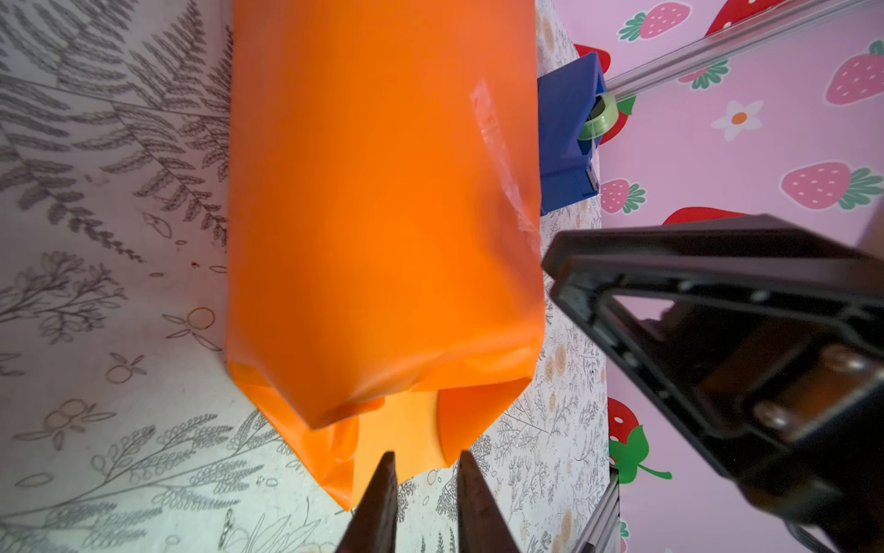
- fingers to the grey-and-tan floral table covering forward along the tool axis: 0.011 m
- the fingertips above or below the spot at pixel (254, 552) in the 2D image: above
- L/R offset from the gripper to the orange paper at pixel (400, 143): left by 0.007 m
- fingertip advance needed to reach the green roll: 0.303 m
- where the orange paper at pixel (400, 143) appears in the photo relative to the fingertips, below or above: above
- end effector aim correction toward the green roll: right by 0.186 m, up by 0.088 m
